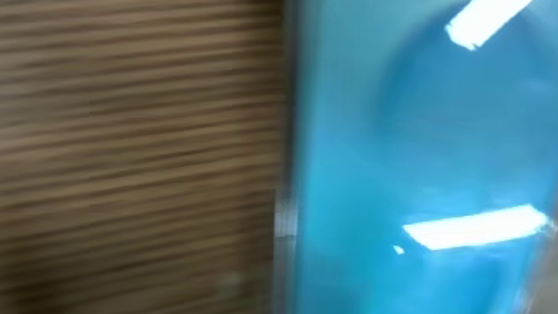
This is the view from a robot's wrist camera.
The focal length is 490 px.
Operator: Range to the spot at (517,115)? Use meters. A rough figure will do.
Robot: About 0.10 m from the camera.
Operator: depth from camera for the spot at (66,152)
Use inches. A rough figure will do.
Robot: Looks like 3 in.
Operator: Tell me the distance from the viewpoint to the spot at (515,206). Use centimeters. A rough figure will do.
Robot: That's 11 cm.
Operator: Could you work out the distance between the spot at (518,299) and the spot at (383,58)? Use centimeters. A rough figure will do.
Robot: 8 cm or so.
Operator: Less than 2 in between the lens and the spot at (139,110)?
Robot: No
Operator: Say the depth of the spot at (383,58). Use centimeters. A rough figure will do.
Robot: About 9 cm from the camera.
